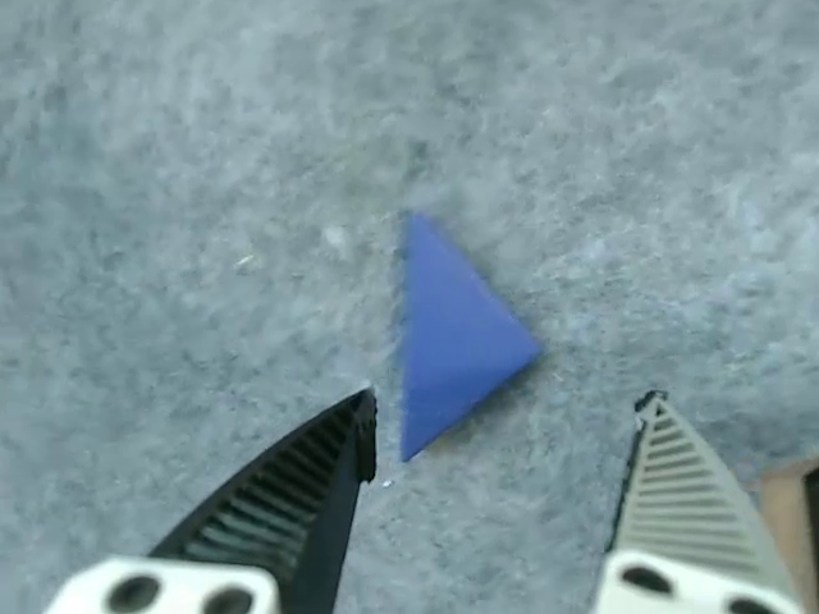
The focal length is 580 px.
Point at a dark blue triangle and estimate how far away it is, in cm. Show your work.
Pixel: (454, 338)
Opposite edges: (403, 336), (532, 337)
Size in pixels = √((532 - 403)² + (337 - 336)²) = 129 px
True size ≈ 3.2 cm
Depth = focal length × true size / size in pixels = 580 × 3.2 / 129 = 14.4 cm
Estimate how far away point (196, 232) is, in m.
0.154
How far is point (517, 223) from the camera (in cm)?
13.6
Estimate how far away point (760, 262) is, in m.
0.129
